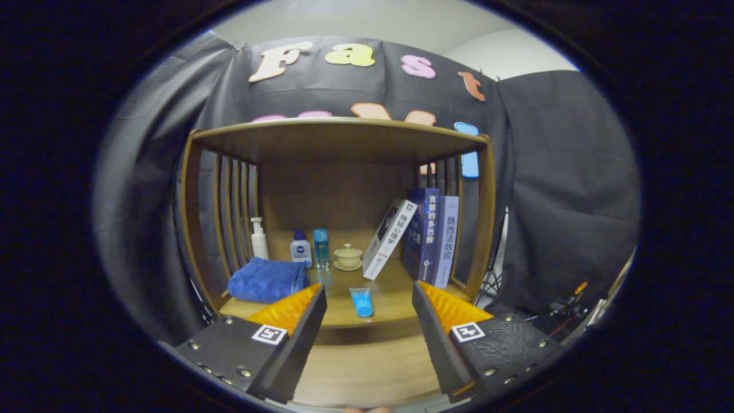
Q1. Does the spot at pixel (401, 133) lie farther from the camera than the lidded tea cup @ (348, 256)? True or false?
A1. false

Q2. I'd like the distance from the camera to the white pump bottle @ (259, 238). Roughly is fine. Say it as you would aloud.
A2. four hundred fifty-eight millimetres

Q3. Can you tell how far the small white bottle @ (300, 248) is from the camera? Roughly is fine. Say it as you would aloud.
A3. five hundred twelve millimetres

